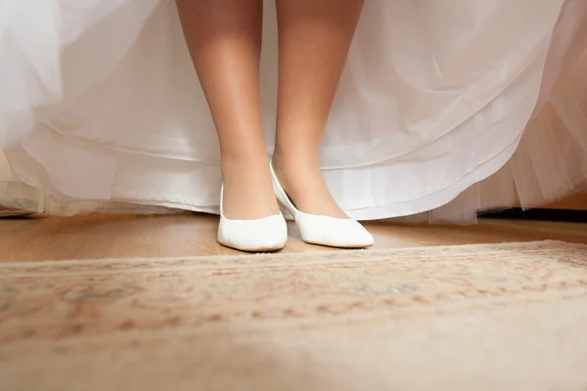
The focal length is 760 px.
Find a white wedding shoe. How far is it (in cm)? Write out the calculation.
Location: (324, 225)
Endpoints: (275, 195), (369, 246)
Apparent span = √((369 - 275)² + (246 - 195)²) = 107 px
Physical span ≈ 14.5 cm
Distance from the camera = focal length × physical span / apparent span = 760 × 14.5 / 107 = 103.0 cm
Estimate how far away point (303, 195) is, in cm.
107.8
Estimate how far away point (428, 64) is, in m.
1.220
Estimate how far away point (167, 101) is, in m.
1.318
